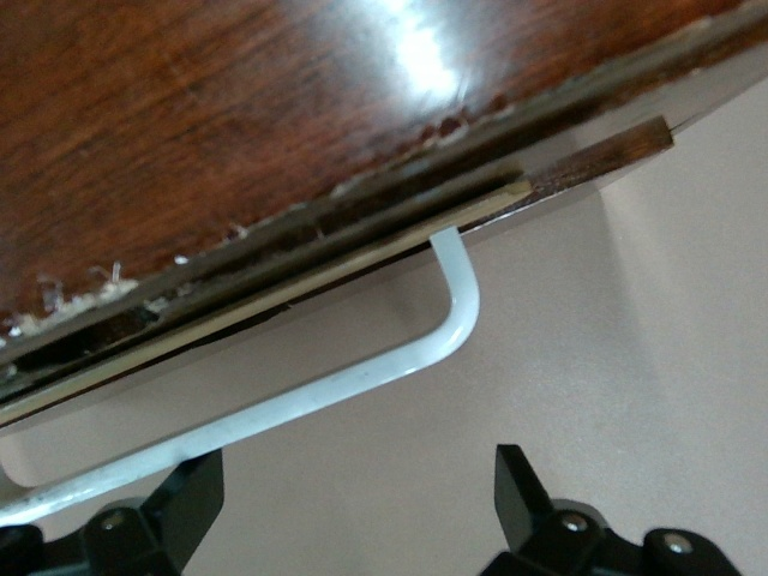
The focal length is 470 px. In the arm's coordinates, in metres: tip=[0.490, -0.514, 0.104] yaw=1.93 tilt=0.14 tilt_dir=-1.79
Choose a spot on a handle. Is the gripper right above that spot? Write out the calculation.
Handle: pixel (30, 504)
Where the gripper would land: (393, 394)
Offset right in the picture ≈ -0.086 m
Offset up in the picture ≈ 0.004 m
Picture right, in the arm's axes = (cos(yaw), sin(yaw)) = (cos(1.93), sin(1.93)) = (-0.352, 0.936)
Picture up, in the arm's axes = (-sin(yaw), cos(yaw)) = (-0.936, -0.352)
Move = offset right × picture right + offset up × picture up = -0.086 × (-0.352, 0.936) + 0.004 × (-0.936, -0.352) = (0.027, -0.082) m
Goal = tip + move = (0.490, -0.514) + (0.027, -0.082) = (0.517, -0.596) m
Distance to move = √(0.027² + (-0.082)²) = 0.086 m
Lined up (within 0.02 m)? 0.086 ≥ 0.02, so no
